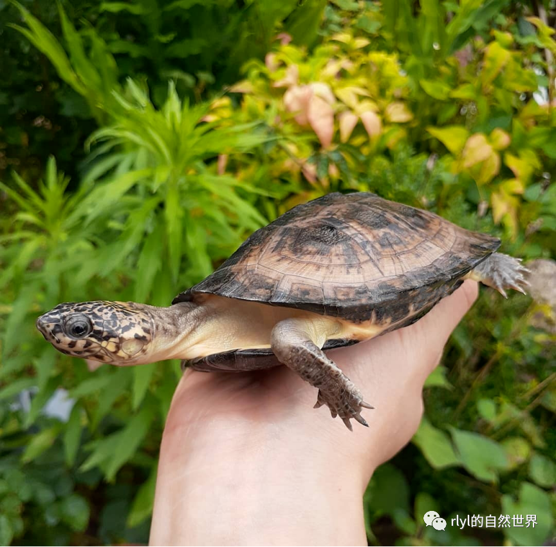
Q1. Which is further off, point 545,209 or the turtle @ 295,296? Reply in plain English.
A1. Point 545,209 is further away.

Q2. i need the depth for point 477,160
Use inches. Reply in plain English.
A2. Around 9.9 inches.

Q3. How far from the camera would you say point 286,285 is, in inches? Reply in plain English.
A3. About 6.7 inches from the camera.

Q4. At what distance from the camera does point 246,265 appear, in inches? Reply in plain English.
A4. It's about 7.1 inches away.

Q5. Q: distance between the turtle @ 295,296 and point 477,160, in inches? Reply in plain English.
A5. My estimate is 4.9 inches.

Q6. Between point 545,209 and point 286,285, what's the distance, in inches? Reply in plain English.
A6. approx 5.2 inches

